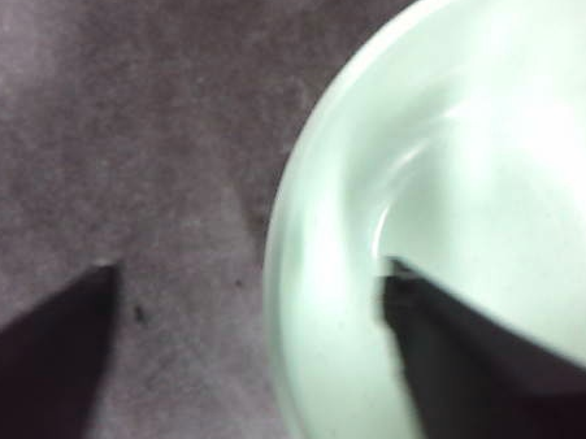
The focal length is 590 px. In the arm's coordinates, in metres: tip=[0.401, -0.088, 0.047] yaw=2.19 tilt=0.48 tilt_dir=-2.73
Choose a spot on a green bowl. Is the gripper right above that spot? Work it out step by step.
Green bowl: pixel (480, 148)
Going straight down, the gripper lands at: (250, 278)
Offset right in the picture ≈ 0.073 m
Offset up in the picture ≈ 0.034 m
Picture right, in the arm's axes = (cos(yaw), sin(yaw)) = (cos(2.19), sin(2.19)) = (-0.580, 0.814)
Picture up, in the arm's axes = (-sin(yaw), cos(yaw)) = (-0.814, -0.580)
Move = offset right × picture right + offset up × picture up = 0.073 × (-0.580, 0.814) + 0.034 × (-0.814, -0.580) = (-0.070, 0.040) m
Goal = tip + move = (0.401, -0.088) + (-0.070, 0.040) = (0.331, -0.048) m
Length of the move = √((-0.070)² + 0.040²) = 0.081 m
Lined up (within 0.02 m)? 0.081 ≥ 0.02, so no
